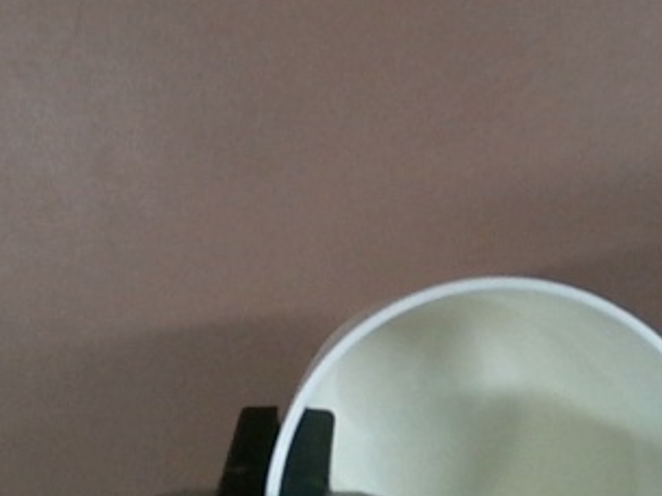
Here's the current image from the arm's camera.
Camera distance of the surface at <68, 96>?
27.3 centimetres.
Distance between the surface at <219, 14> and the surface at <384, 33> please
5.4 centimetres.
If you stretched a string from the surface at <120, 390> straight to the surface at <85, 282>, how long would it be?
3.7 centimetres.
